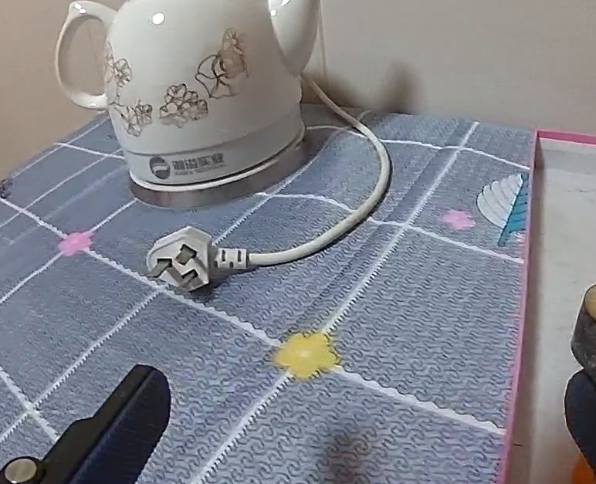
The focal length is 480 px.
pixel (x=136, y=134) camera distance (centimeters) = 32
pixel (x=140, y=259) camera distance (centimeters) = 30
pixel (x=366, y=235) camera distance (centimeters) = 28
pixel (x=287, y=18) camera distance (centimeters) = 30
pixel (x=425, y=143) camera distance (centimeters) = 36
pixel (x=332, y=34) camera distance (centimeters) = 42
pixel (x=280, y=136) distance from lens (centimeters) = 34
